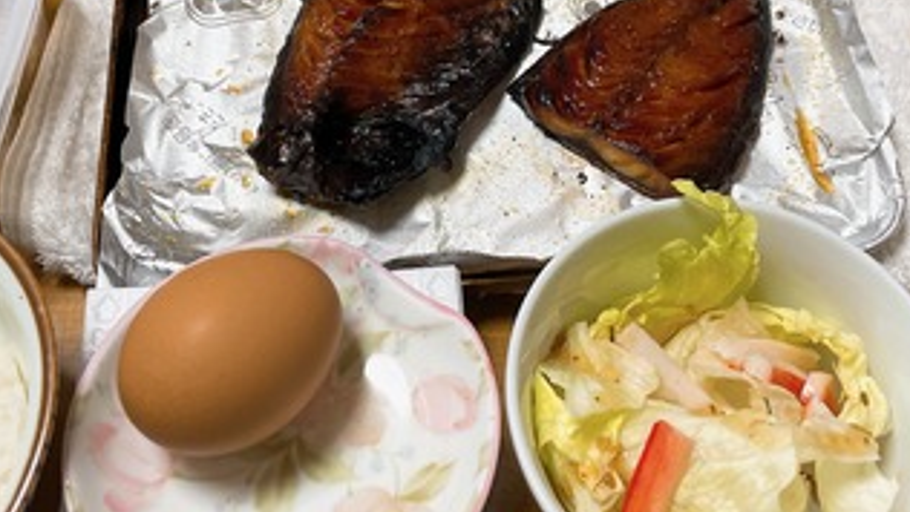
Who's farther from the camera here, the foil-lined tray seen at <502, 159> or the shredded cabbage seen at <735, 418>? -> the foil-lined tray
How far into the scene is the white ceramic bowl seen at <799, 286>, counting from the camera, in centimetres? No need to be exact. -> 43 centimetres
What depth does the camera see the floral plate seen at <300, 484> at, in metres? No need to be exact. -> 0.42 metres
